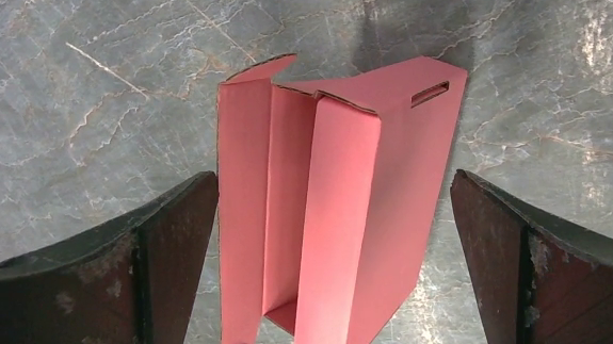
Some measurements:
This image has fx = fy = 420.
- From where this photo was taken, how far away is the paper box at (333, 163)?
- 13.9 cm
